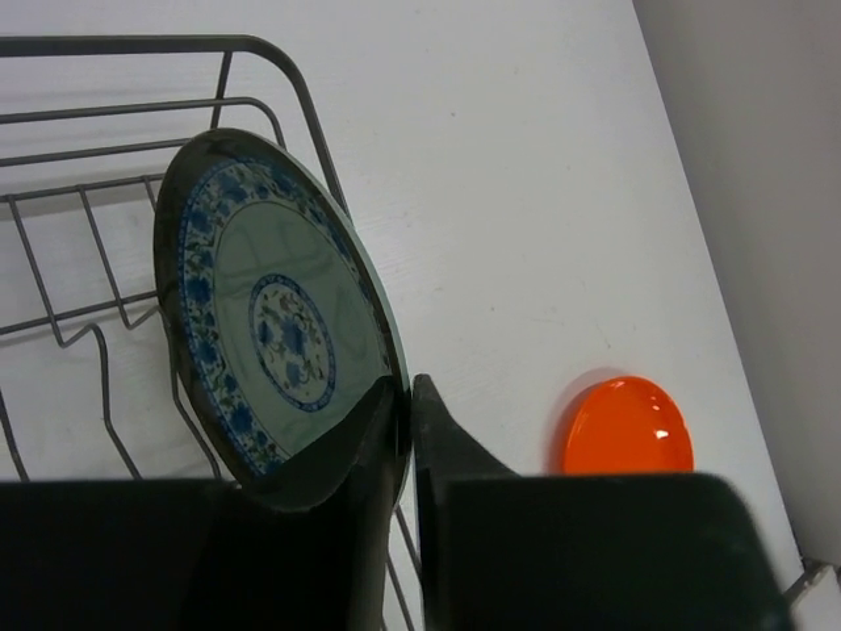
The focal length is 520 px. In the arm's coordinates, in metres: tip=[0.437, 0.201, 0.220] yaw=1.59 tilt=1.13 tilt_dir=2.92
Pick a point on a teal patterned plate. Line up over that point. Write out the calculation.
Teal patterned plate: pixel (279, 316)
Spot straight below the gripper: (404, 386)
Offset right in the picture ≈ -0.025 m
Offset up in the picture ≈ 0.030 m
Picture right, in the arm's axes = (cos(yaw), sin(yaw)) = (cos(1.59), sin(1.59)) = (-0.019, 1.000)
Picture up, in the arm's axes = (-sin(yaw), cos(yaw)) = (-1.000, -0.019)
Move = offset right × picture right + offset up × picture up = -0.025 × (-0.019, 1.000) + 0.030 × (-1.000, -0.019) = (-0.030, -0.026) m
Goal = tip + move = (0.437, 0.201) + (-0.030, -0.026) = (0.407, 0.175) m
Length of the move = √((-0.030)² + (-0.026)²) = 0.040 m
Lined up already (within 0.02 m)? 0.040 ≥ 0.02, so no
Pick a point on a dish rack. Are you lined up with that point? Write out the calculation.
Dish rack: pixel (86, 316)
Spot straight below the gripper: (404, 386)
Offset right in the picture ≈ -0.103 m
Offset up in the picture ≈ 0.048 m
Picture right, in the arm's axes = (cos(yaw), sin(yaw)) = (cos(1.59), sin(1.59)) = (-0.019, 1.000)
Picture up, in the arm's axes = (-sin(yaw), cos(yaw)) = (-1.000, -0.019)
Move = offset right × picture right + offset up × picture up = -0.103 × (-0.019, 1.000) + 0.048 × (-1.000, -0.019) = (-0.046, -0.104) m
Goal = tip + move = (0.437, 0.201) + (-0.046, -0.104) = (0.391, 0.097) m
Length of the move = √((-0.046)² + (-0.104)²) = 0.114 m
Lined up (within 0.02 m)? 0.114 ≥ 0.02, so no
